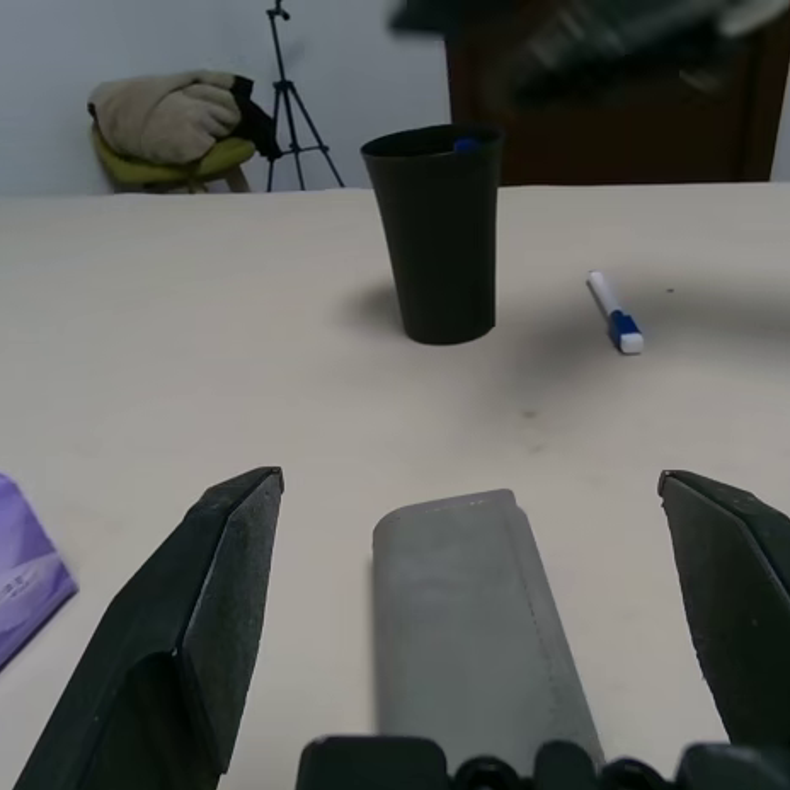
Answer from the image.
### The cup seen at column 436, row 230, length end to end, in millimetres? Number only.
133

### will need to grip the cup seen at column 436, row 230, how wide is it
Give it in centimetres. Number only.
6.4

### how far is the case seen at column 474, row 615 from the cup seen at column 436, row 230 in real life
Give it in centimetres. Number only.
23.3

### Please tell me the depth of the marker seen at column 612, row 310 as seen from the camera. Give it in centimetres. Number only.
41.0

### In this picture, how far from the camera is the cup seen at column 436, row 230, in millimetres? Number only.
370

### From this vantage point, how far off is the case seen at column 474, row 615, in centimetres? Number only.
20.4

